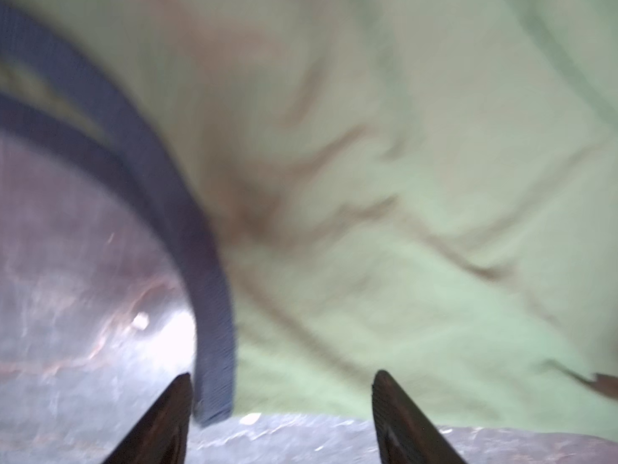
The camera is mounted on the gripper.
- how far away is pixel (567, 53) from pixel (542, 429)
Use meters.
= 0.291
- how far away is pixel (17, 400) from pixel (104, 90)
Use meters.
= 0.128
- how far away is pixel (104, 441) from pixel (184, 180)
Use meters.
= 0.123
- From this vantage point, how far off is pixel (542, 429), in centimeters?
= 28.0
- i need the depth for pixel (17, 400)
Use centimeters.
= 11.1
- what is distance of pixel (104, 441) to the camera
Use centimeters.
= 12.8
